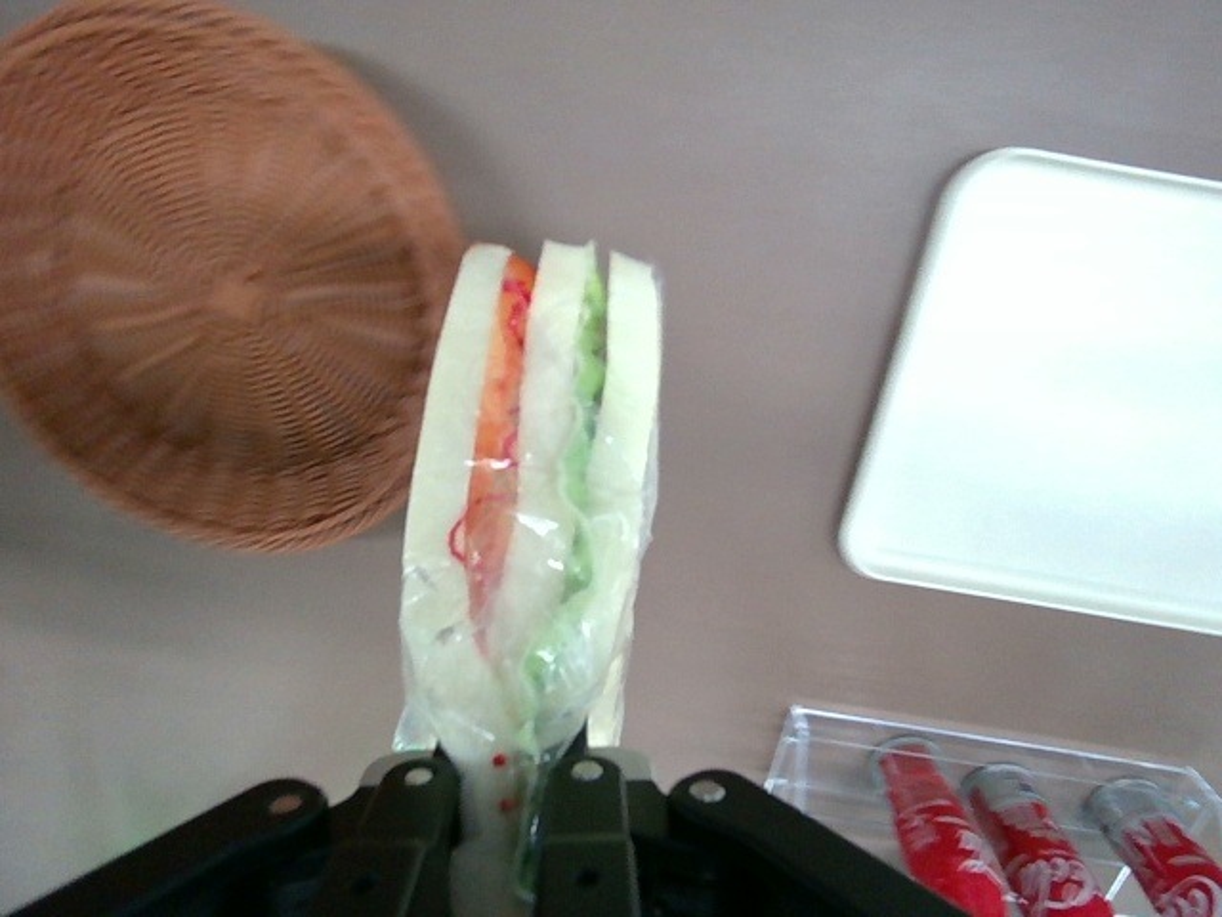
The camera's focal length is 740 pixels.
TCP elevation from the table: 0.31m
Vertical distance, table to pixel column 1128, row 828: 0.04m
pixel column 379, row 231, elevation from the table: 0.02m
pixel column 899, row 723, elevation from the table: 0.00m
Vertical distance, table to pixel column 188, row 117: 0.02m
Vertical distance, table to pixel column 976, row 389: 0.00m
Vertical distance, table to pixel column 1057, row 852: 0.09m
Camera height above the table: 0.44m
